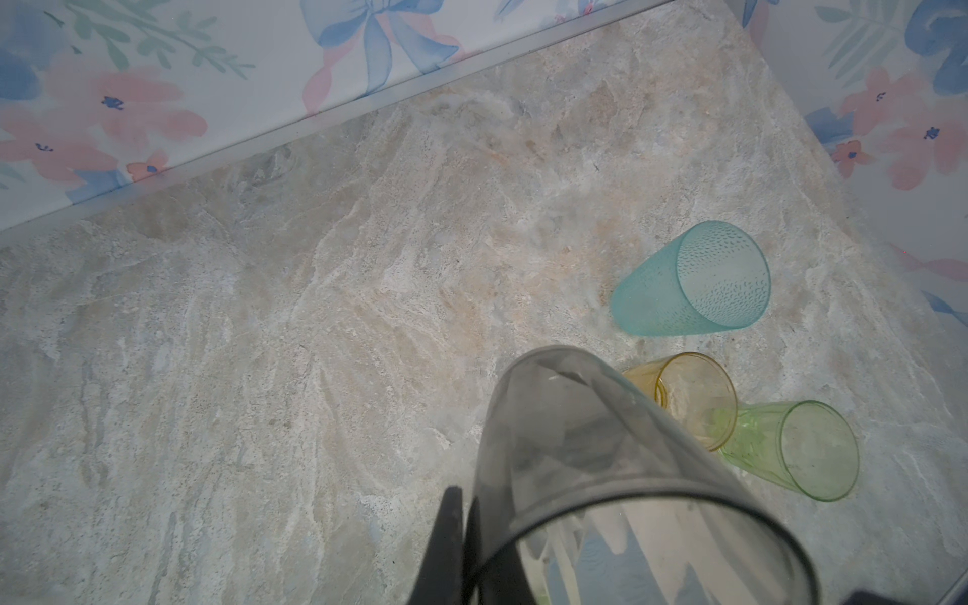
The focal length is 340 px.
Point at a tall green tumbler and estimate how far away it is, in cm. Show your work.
Pixel: (697, 288)
Endpoints: (683, 234), (695, 334)
Span in the image = √((695 − 683)² + (334 − 234)²) = 101 px
Physical span ≈ 7.6 cm
Distance from the camera = focal length × physical span / span in the image = 340 × 7.6 / 101 = 25.6 cm
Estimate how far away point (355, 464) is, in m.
0.304
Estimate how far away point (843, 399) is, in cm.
38.7
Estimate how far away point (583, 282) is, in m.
0.370
